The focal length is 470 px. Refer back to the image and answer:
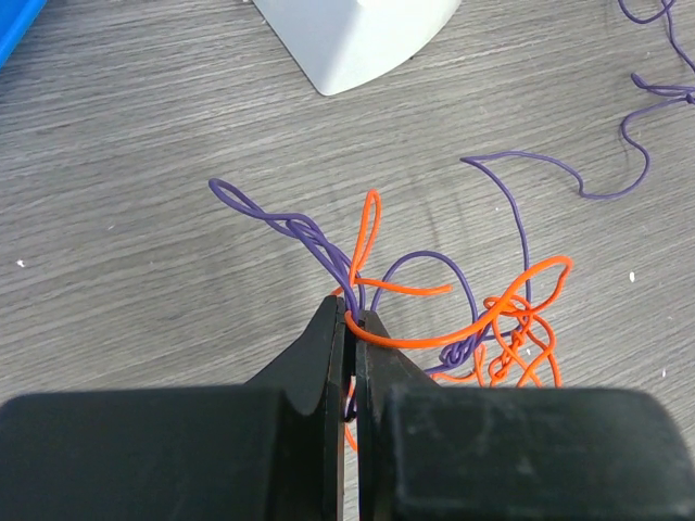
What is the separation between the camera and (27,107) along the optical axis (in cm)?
19.3

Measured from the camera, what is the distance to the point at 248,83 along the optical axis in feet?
0.705

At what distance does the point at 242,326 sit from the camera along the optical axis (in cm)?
21.3

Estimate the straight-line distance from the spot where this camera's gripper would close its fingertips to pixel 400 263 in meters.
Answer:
0.086

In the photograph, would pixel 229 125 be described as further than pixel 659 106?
No

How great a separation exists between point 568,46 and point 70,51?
249mm

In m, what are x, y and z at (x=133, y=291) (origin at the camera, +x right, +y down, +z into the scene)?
(-0.091, 0.013, 0.202)

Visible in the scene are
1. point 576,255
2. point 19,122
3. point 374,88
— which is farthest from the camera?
point 576,255

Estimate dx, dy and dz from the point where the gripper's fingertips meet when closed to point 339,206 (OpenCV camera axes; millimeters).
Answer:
(-5, -44, 75)

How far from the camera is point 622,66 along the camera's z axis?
26.7 centimetres

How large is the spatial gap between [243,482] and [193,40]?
22.0 centimetres

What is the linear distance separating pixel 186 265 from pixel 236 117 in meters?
0.070

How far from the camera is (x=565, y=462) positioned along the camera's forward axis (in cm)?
3.1

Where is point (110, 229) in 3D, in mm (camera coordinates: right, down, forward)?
(-100, -13, 200)

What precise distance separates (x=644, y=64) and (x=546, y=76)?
0.230 feet

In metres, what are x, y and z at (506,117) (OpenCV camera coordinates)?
(0.085, -0.076, 0.247)

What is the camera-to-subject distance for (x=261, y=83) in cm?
21.6

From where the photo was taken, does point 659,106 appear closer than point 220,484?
No

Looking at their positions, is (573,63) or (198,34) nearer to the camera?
(198,34)

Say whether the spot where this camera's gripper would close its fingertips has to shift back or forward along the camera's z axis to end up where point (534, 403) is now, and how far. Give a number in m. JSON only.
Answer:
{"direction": "back", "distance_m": 0.116}

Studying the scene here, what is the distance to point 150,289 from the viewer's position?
0.204m

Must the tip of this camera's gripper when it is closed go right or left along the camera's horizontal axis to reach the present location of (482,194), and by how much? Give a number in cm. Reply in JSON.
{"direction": "right", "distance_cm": 6.9}

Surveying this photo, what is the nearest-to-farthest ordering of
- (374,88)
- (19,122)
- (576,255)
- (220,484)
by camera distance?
(220,484) → (19,122) → (374,88) → (576,255)

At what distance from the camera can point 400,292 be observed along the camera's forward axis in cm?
22.4

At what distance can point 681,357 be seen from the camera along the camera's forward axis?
0.274 metres

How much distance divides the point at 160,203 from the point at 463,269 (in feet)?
0.484

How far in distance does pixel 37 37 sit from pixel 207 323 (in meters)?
0.137
